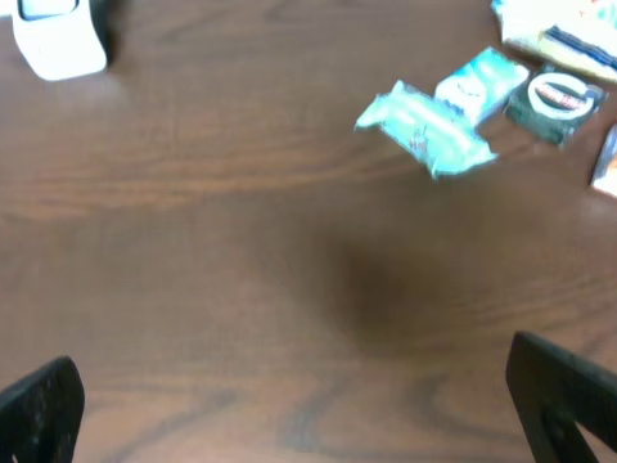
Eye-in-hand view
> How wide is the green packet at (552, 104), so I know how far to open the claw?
5.9 centimetres.
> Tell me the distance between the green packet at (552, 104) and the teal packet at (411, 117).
13.2 centimetres.
